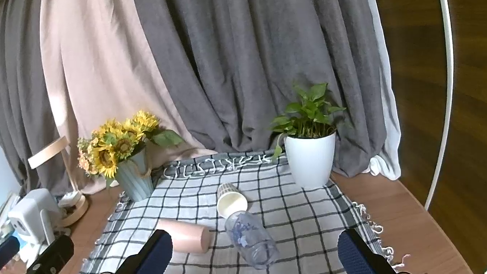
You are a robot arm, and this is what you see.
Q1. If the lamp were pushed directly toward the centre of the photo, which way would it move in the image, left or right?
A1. Right.

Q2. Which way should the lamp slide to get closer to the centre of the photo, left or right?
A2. Right.

